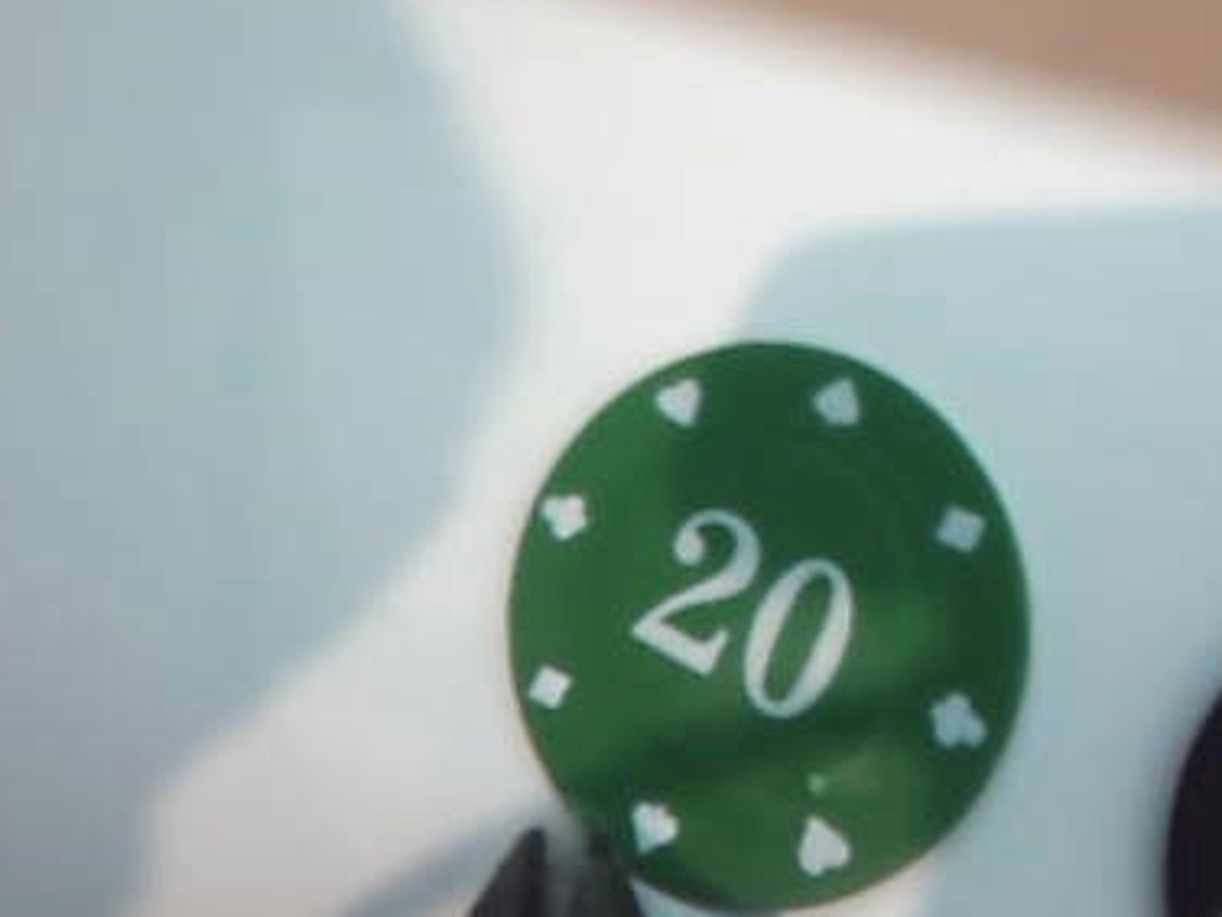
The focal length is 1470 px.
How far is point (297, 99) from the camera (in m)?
0.128
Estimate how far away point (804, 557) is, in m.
0.103
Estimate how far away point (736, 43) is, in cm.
11.4
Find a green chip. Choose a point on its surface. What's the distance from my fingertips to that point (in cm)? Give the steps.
Where the fingertips would meet: at (566, 837), depth ≈ 9.6 cm
Green chip: at (768, 577), depth ≈ 10.3 cm
Ahead = object depth - fingertip depth = 10.3 - 9.6 = 0.7 cm
Right of the fingertips ≈ 1.3 cm
Down from the fingertips ≈ -1.5 cm
Total distance = √(ahead² + right² + down²) = √(0.7² + 1.3² + (-1.5)²) = 2.1 cm
